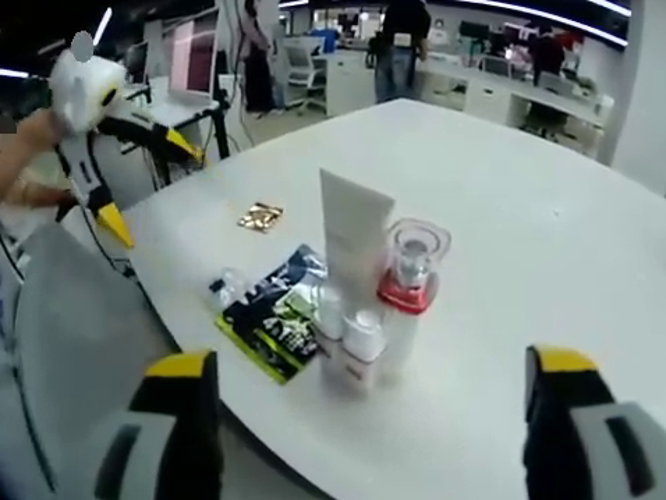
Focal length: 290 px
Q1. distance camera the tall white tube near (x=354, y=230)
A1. 19 cm

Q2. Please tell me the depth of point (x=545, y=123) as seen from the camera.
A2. 215 cm

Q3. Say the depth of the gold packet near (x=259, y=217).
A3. 47 cm

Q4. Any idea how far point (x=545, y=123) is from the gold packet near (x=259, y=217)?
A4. 303 cm

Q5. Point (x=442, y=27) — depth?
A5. 386 cm

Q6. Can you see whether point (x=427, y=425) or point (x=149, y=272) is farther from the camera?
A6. point (x=149, y=272)

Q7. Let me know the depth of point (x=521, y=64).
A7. 281 cm

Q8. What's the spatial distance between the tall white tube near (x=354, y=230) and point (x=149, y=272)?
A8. 35 cm

